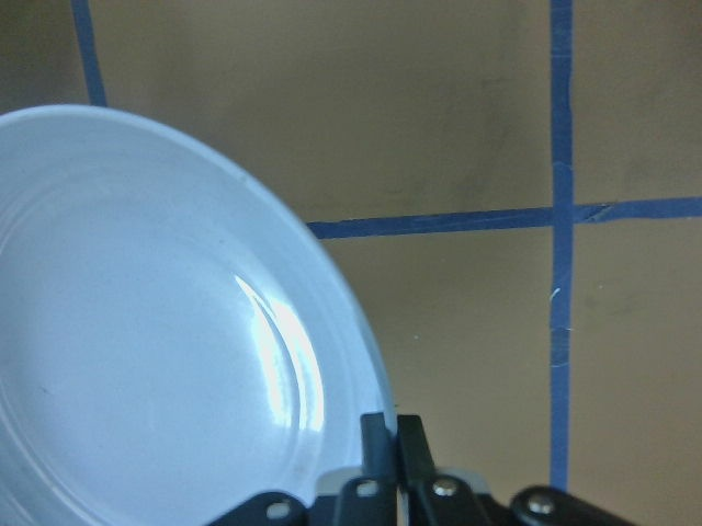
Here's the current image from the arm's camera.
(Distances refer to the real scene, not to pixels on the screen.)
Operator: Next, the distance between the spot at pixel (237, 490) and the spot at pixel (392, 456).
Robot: Approx. 0.115 metres
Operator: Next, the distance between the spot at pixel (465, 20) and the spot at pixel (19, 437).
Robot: Approx. 0.275 metres
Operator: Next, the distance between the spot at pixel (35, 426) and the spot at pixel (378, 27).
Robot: Approx. 0.240 metres
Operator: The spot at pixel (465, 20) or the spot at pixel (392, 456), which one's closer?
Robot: The spot at pixel (392, 456)
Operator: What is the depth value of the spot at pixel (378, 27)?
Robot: Approx. 0.250 metres
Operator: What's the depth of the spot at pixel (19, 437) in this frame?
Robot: Approx. 0.214 metres
